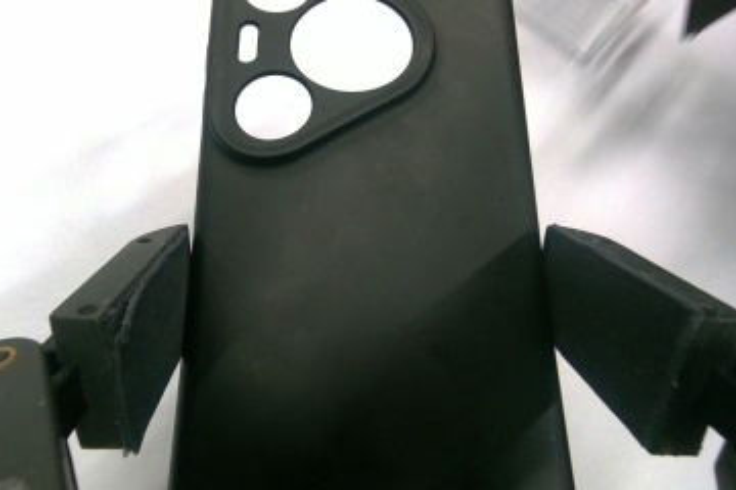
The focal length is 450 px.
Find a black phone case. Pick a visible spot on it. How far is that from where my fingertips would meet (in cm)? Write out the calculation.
Where the fingertips would meet: pixel (358, 253), depth ≈ 11.2 cm
Black phone case: pixel (369, 372), depth ≈ 8.9 cm
Ahead = object depth - fingertip depth = 8.9 - 11.2 = -2.3 cm
Right of the fingertips ≈ 0.0 cm
Down from the fingertips ≈ 2.4 cm
Straight-line distance = sqrt(ahead^2 + right^2 + down^2) = sqrt((-2.3)^2 + 0.0^2 + 2.4^2) = 3.3 cm
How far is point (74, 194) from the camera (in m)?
0.162
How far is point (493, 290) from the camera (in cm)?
9.2
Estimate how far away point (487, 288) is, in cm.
9.2
